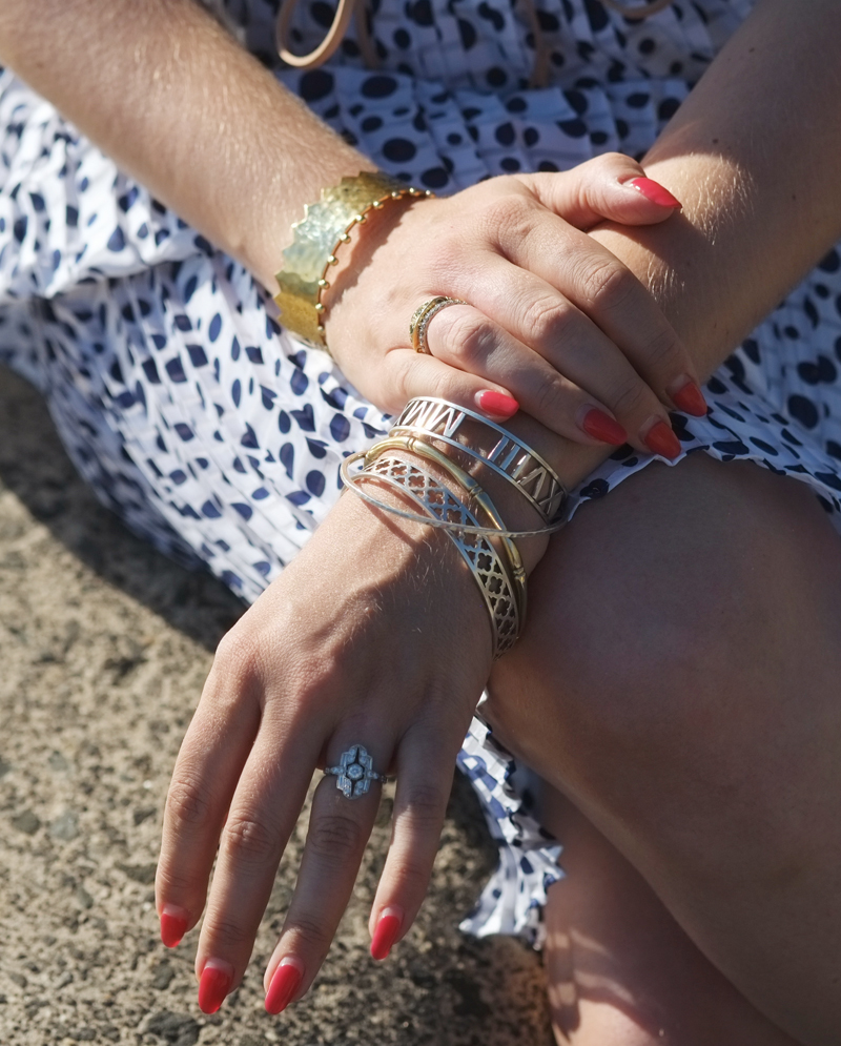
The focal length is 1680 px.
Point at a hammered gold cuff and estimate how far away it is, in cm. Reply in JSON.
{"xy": [325, 247], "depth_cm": 56.8}
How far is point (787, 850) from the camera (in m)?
0.50
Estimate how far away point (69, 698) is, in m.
0.68
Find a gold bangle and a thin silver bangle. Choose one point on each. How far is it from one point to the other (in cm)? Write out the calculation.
Gold bangle: pixel (464, 542), depth ≈ 49.7 cm
Thin silver bangle: pixel (429, 519), depth ≈ 49.3 cm
Gap in the image plane ≈ 1.2 cm
Depth gap = 49.7 - 49.3 = 0.4 cm
Total distance = sqrt(gap in the image plane^2 + depth gap^2) = sqrt(1.2^2 + 0.4^2) = 1.3 cm
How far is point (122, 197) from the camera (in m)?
0.66
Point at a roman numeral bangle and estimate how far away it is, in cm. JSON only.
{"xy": [498, 455], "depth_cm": 50.5}
